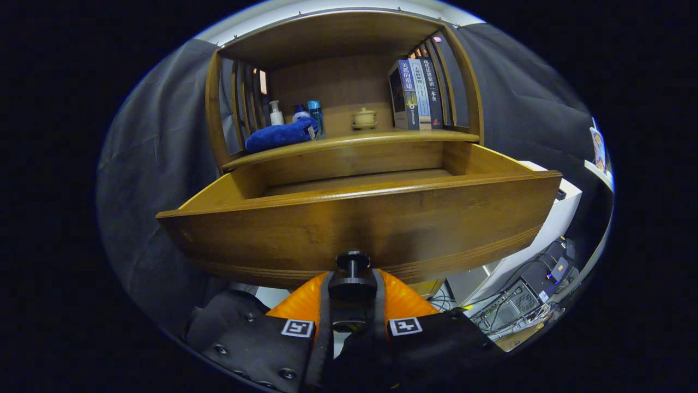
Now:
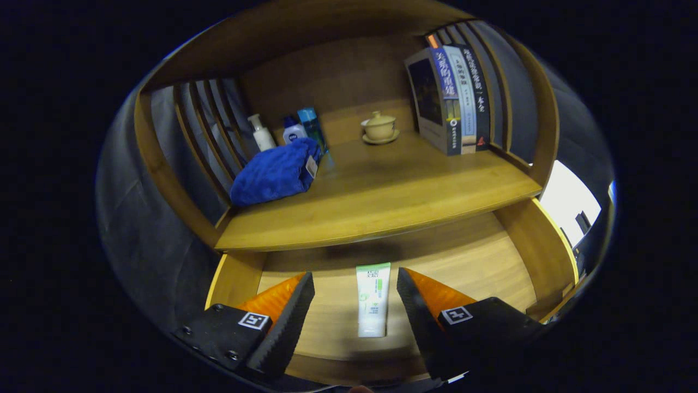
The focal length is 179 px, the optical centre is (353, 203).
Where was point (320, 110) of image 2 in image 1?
[323, 105]
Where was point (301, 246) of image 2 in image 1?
[293, 154]
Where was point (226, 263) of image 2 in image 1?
[226, 177]
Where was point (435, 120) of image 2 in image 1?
[402, 109]
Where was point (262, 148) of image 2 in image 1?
[274, 124]
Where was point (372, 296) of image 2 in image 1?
hidden
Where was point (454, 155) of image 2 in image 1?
[414, 129]
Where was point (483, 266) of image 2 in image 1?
hidden
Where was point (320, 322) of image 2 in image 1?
hidden
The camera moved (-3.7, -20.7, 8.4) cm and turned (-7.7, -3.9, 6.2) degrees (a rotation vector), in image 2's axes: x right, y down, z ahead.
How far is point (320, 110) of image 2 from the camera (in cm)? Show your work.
In image 1: (323, 105)
Lens distortion: too large to triangulate
Depth ≈ 52.6 cm
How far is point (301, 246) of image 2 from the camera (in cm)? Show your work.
In image 1: (293, 154)
Lens distortion: too large to triangulate
Depth ≈ 22.9 cm
